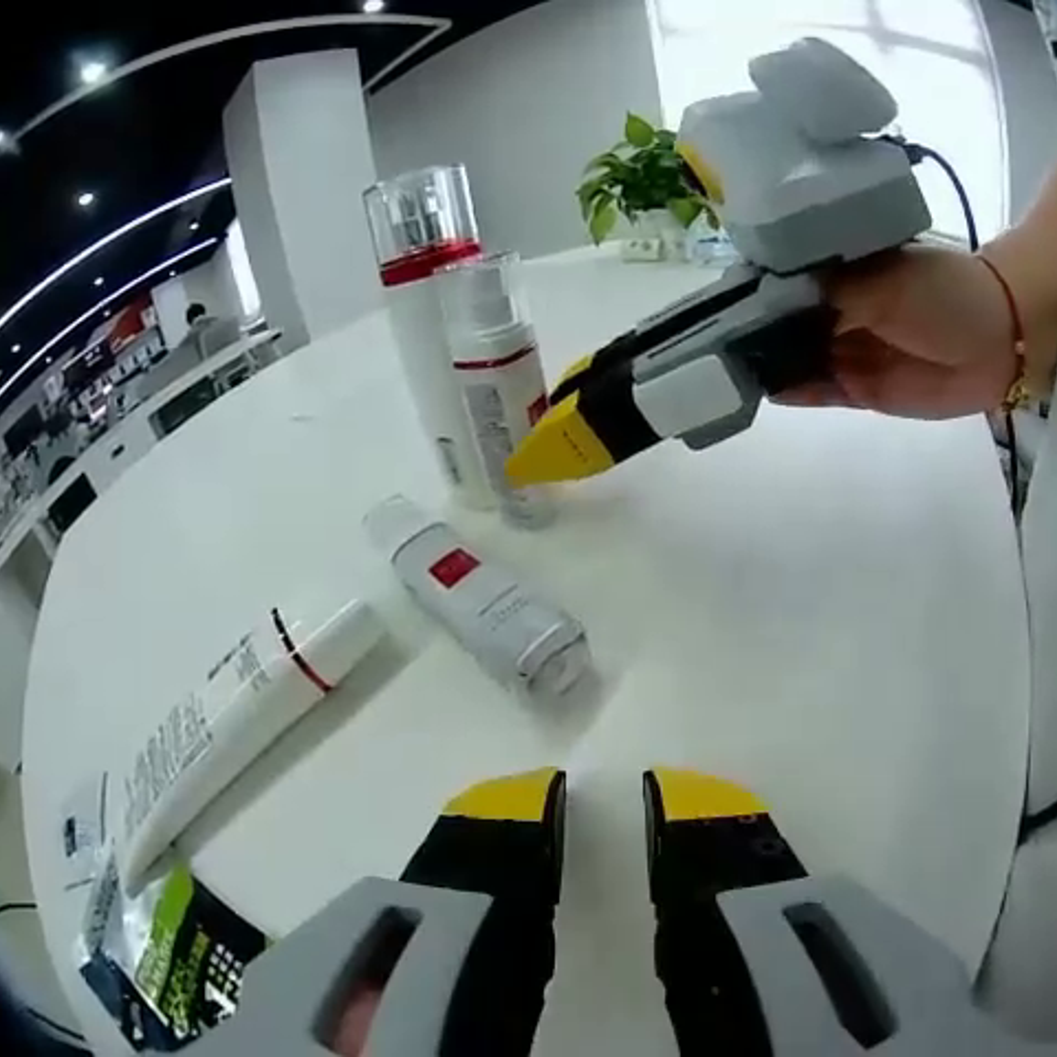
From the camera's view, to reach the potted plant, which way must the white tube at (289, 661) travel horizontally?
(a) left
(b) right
b
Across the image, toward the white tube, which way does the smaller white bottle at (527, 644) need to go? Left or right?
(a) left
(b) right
a
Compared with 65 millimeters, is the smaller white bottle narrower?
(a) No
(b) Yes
b
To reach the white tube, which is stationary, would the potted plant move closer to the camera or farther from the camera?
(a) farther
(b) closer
b
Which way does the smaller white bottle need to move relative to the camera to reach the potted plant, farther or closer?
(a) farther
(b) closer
a
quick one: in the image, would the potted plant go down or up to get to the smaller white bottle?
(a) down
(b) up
a
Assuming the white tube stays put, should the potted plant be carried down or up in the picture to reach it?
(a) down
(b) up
a
